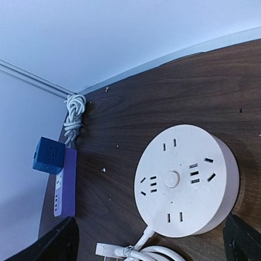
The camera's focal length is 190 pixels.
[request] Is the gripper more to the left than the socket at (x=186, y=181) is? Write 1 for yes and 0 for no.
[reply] 1
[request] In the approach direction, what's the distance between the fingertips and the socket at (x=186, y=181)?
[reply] Approximately 5.3 cm
